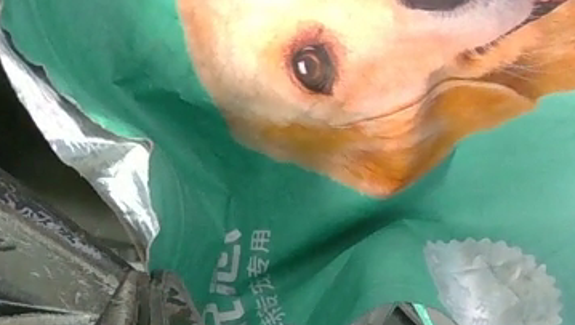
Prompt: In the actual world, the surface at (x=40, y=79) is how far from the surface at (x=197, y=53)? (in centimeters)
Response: 4.6

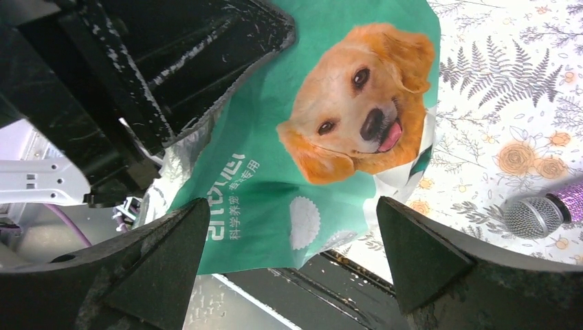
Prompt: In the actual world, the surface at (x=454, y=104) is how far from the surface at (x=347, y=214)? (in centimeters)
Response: 28.3

